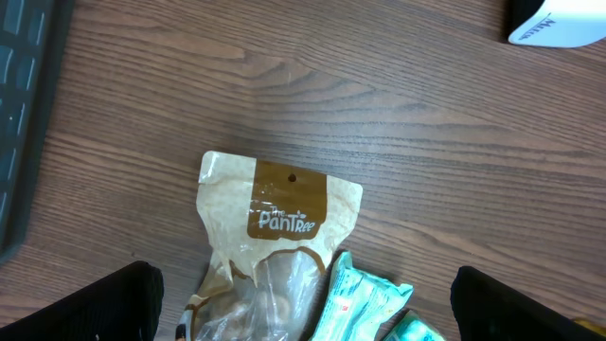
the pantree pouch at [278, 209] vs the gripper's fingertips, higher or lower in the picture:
Higher
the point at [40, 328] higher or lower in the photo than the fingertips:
Lower
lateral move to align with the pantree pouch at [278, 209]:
Left 2.0 cm
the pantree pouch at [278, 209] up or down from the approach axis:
Down
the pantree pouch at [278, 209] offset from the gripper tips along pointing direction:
14.3 cm
